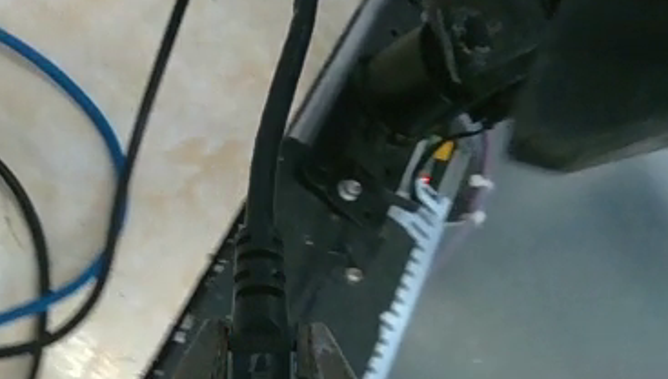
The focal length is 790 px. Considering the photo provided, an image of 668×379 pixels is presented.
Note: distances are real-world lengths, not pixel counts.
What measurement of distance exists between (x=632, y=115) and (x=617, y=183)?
0.591 metres

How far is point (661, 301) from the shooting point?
71.0cm

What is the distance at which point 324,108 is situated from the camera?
504 millimetres

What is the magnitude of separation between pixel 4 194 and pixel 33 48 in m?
0.081

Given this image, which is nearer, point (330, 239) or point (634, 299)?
point (330, 239)

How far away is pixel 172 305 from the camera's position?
39.9 centimetres

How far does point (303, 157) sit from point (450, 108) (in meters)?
0.095

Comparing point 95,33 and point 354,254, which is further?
point 354,254

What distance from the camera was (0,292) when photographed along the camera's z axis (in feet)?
1.124

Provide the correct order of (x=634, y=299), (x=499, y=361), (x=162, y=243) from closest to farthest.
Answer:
(x=162, y=243), (x=499, y=361), (x=634, y=299)

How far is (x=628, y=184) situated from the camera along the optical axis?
73.5 cm

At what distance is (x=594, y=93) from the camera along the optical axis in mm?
164

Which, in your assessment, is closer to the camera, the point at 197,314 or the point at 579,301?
the point at 197,314

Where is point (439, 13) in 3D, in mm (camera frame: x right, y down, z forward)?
(56, -95, 443)

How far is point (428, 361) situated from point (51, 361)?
0.246 m

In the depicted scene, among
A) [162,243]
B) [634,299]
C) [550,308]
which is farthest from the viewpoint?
[634,299]

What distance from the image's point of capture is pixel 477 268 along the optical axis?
1.844 ft

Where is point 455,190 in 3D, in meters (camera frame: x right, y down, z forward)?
(0.085, 0.001, 0.571)

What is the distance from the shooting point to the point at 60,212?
37.4 cm

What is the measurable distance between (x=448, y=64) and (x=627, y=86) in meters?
0.284

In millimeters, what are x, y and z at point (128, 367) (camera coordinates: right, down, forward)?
(-101, 86, 372)

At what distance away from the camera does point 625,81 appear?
0.167 m

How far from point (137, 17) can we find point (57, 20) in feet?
0.160
